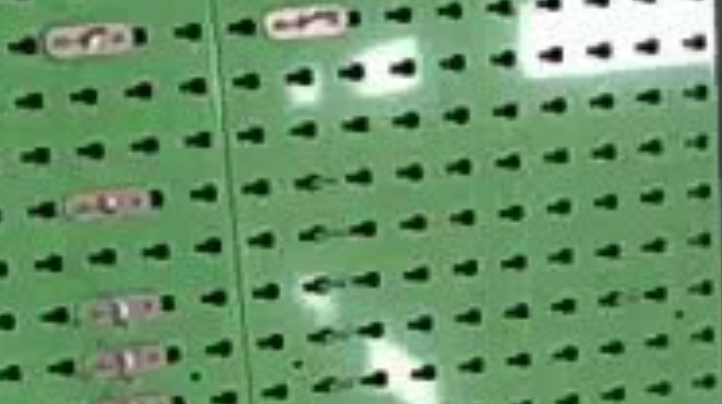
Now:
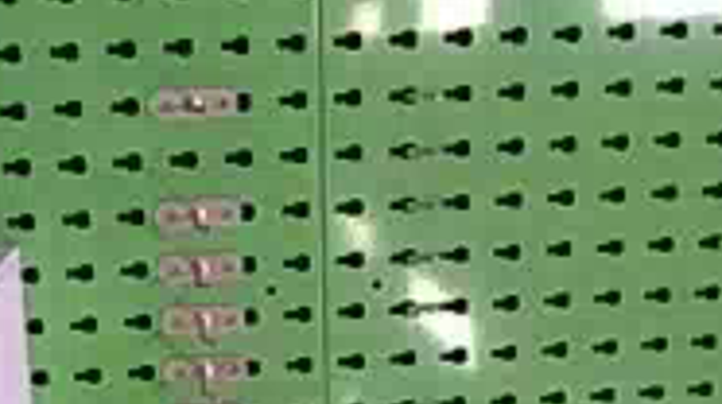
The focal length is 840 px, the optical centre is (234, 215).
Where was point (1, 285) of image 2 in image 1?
out of view
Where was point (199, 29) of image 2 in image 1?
[110, 132]
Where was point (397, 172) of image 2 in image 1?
[309, 255]
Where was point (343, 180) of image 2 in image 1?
[258, 267]
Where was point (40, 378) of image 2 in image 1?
out of view
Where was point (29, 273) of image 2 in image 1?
out of view
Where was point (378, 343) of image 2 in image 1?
out of view
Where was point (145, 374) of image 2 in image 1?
out of view
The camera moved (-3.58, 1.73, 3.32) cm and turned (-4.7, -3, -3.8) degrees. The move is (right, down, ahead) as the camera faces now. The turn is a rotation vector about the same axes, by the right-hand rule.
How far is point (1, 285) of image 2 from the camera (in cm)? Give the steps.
Match in image 1: out of view, so can't triangulate
Depth by eye ≈ 69.5 cm
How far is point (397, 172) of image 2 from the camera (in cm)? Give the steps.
Match in image 1: (309, 255)
Lens distortion: small
Without the rotation = (309, 255) rotated by (4.7, 3, 3.8) degrees = (353, 192)
Shift in x = 353 - 397 = -44 px
Pixels from centre = 353 - 234 = 119 px
Depth = (focal length * move right - pixels from centre * move ahead) / shift = (840 * (-3.58) - 119 * 3.32) / (-44) = (-3007.2 - 395.08) / (-44) = -3402.28 / (-44) = 77.3 cm
